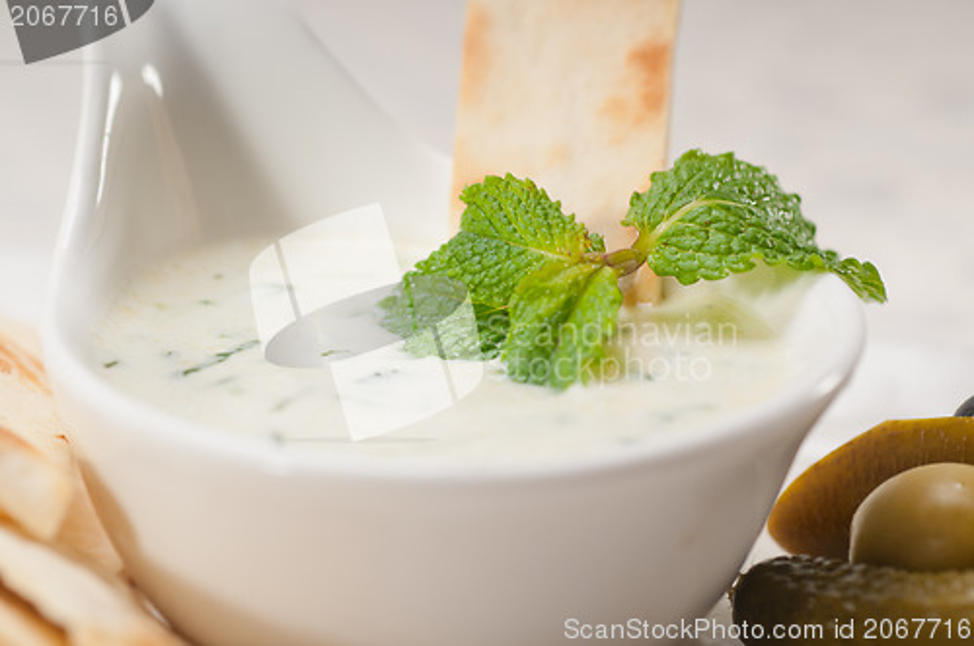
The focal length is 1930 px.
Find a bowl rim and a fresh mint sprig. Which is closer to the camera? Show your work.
Bowl rim: pixel (458, 471), depth ≈ 18.2 cm
Fresh mint sprig: pixel (575, 271), depth ≈ 23.0 cm
Compare the depths: 18.2 < 23.0
Closer to the camera: bowl rim
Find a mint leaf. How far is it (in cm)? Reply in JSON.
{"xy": [731, 224], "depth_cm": 23.3}
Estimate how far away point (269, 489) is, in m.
0.18
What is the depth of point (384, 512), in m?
0.18
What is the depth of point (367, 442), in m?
0.20
